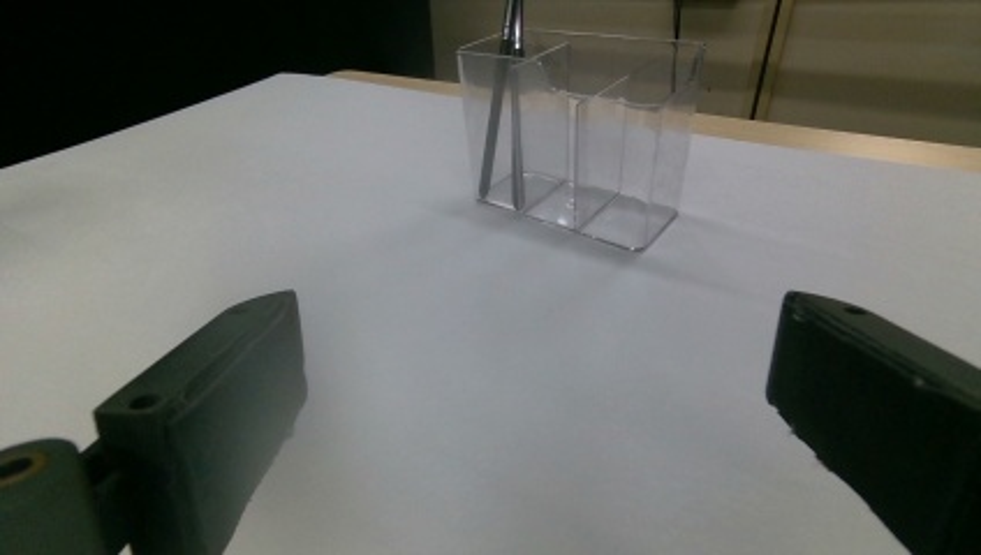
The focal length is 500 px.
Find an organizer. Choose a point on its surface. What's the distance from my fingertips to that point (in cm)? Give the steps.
Where the fingertips would meet: pixel (529, 305), depth ≈ 11.2 cm
Organizer: pixel (581, 156), depth ≈ 27.3 cm
Ahead = object depth - fingertip depth = 27.3 - 11.2 = 16.1 cm
Right of the fingertips ≈ 4.1 cm
Down from the fingertips ≈ -7.2 cm
Total distance = sqrt(ahead^2 + right^2 + down^2) = sqrt(16.1^2 + 4.1^2 + (-7.2)^2) = 18.1 cm
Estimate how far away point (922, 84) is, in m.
1.146
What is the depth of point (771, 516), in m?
0.163
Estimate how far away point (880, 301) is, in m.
0.237
